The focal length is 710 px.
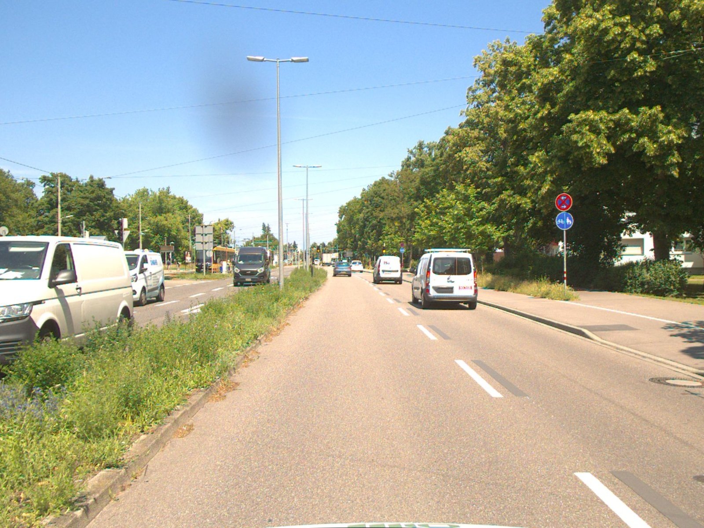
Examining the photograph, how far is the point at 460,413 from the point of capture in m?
7.11

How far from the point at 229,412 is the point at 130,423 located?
4.34 feet

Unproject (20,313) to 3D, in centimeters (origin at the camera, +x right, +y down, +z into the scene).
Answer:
(-450, 64, 973)

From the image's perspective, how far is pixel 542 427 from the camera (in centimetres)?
661

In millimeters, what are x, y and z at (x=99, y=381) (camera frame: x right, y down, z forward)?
(-2259, 999, 6414)

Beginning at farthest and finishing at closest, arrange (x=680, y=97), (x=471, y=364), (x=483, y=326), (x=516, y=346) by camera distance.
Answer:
(x=680, y=97) > (x=483, y=326) > (x=516, y=346) > (x=471, y=364)

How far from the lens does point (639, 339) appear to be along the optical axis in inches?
532

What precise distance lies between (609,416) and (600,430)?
62cm

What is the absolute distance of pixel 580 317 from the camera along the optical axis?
17.3 meters

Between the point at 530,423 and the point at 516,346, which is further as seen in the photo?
the point at 516,346

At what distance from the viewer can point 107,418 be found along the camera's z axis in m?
5.65

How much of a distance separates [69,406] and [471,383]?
191 inches

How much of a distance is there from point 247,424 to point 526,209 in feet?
125

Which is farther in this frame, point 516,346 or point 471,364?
point 516,346

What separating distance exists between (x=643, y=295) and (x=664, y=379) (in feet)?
56.6

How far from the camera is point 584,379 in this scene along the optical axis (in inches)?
369

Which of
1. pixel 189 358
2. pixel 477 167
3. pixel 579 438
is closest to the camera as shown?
pixel 579 438

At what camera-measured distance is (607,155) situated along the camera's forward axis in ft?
98.1

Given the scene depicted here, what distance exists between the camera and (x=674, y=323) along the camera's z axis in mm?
15615

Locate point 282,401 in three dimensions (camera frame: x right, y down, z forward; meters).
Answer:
(-0.75, 1.42, 7.76)

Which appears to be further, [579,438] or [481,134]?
[481,134]

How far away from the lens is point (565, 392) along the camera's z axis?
8.42m

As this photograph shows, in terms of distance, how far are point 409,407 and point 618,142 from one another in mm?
23663
